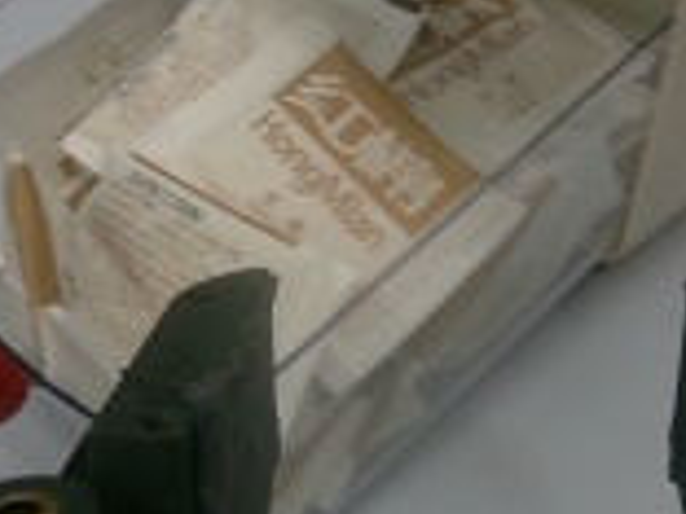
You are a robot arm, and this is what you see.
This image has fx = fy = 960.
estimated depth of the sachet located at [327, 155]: 0.184 m
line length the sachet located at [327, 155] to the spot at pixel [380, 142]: 0.010 m
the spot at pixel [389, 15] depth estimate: 0.203 m
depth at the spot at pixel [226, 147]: 0.191 m
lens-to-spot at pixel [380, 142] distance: 0.183 m
